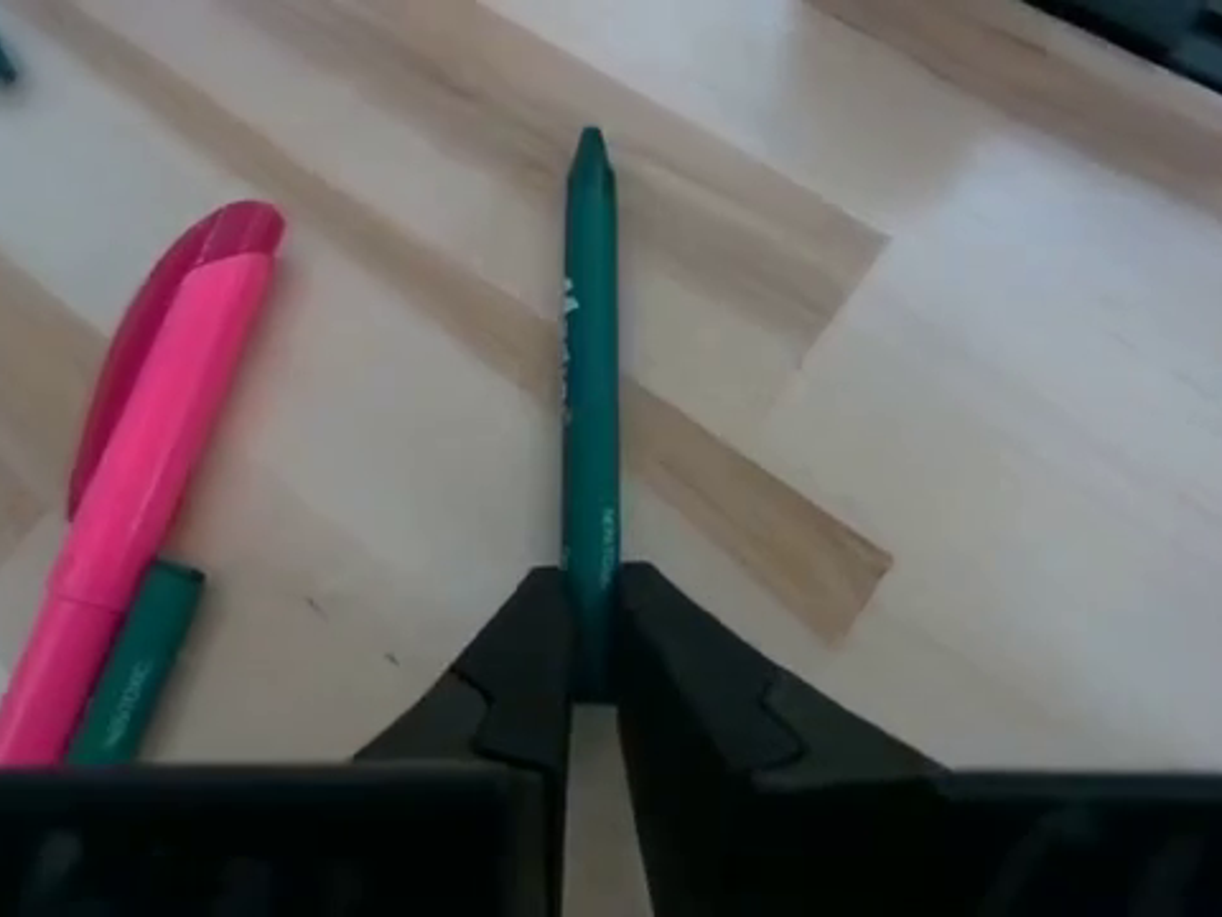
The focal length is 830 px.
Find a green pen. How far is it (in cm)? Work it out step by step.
Position in the image: (586, 383)
Edge pixels: (590, 128), (590, 701)
Apparent span = 701 - 128 = 573 px
Actual span ≈ 7.7 cm
Distance from the camera = focal length * actual span / apparent span = 830 * 7.7 / 573 = 11.2 cm
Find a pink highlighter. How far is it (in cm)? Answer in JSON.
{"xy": [156, 459], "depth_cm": 10.3}
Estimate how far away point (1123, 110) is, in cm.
11.7
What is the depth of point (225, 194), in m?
0.12
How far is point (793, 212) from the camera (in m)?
0.12
